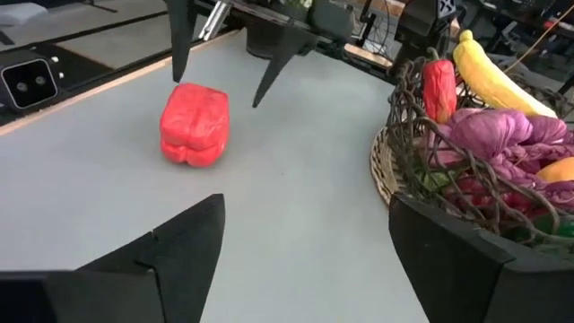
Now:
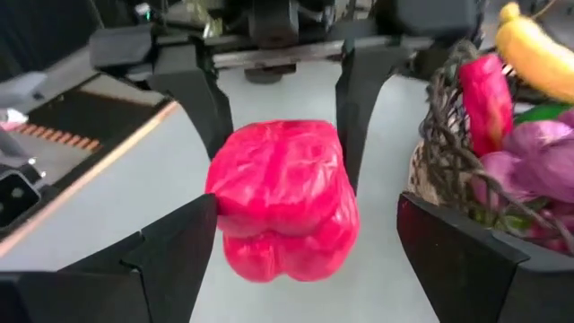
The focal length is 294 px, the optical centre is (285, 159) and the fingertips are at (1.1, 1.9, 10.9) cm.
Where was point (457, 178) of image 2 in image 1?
[409, 129]
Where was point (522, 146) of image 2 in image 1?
[457, 122]
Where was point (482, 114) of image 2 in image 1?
[435, 103]
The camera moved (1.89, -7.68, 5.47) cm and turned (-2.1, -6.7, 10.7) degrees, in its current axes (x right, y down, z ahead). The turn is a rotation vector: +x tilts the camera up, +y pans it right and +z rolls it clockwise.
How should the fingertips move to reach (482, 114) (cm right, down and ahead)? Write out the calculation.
In image 1: (435, 103)
Lens distortion: small
Corrected for the turn = (435, 103) rotated by (2.1, 6.7, -10.7) degrees = (467, 55)
Shift in y = 55 − 114 = -59 px
Pixels from centre = 55 − 159 = -104 px
Depth = (focal length × move down − pixels from centre × move ahead) ÷ shift = (294 × (-7.68) − (-104) × 5.47) ÷ (-59) = (-2257.92 − (-568.88)) ÷ (-59) = -1689.04 ÷ (-59) = 28.6 cm
Right of the camera ≈ 19.4 cm
Down from the camera ≈ -4.5 cm
Offset = (right, down, depth) − fingertips = (19.4, -4.5, 28.6) − (1.1, 1.9, 10.9) = (18.3, -6.4, 17.7) cm
Would the fingertips close on that exact spot? no
